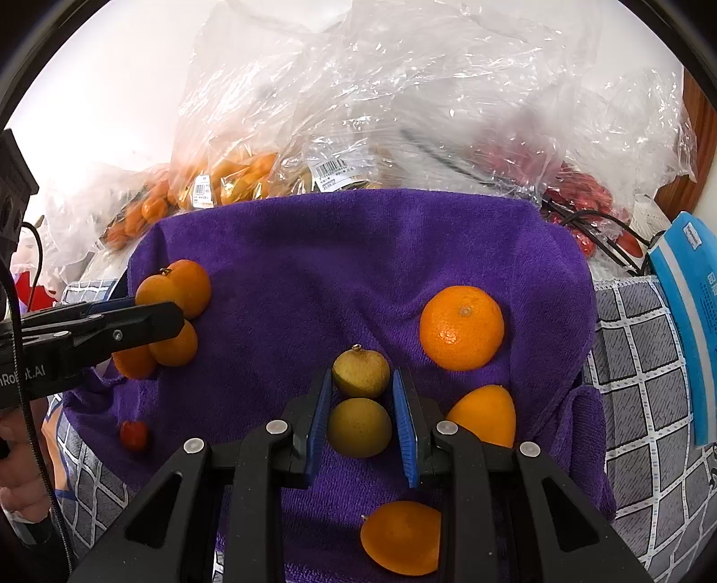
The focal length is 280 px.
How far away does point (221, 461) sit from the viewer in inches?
2.50

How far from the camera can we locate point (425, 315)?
12.6 centimetres

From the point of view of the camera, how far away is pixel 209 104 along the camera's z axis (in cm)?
19.1

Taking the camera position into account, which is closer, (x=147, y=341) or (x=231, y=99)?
(x=147, y=341)

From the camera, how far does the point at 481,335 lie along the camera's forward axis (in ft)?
0.360

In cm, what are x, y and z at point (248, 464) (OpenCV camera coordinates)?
(-3.0, 4.2, 5.9)

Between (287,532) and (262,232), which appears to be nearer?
(287,532)

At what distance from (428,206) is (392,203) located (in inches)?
0.90

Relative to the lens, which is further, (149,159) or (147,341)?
(149,159)

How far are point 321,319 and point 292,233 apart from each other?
2.84 inches

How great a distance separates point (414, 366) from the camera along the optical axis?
13.2cm

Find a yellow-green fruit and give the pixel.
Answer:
[361, 372]

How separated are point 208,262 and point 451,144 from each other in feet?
0.678

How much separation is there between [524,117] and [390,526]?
0.690ft

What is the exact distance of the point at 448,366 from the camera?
12.0cm

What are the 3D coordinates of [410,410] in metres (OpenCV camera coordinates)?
(0.015, 0.035, 0.086)

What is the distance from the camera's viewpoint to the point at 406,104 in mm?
139

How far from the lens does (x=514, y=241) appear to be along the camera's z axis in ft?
0.476
